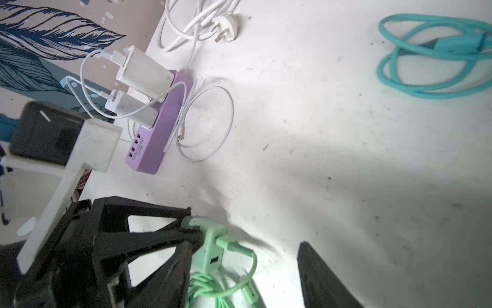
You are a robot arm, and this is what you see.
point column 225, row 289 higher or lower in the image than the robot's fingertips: Lower.
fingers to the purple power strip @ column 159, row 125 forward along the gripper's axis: 0.192 metres.
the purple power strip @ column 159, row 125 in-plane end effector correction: Left 0.128 metres; up 0.002 metres.
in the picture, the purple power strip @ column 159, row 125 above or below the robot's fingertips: Above.
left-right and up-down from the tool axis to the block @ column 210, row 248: Left 0.031 metres; down 0.059 metres.
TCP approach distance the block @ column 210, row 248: 0.044 metres.
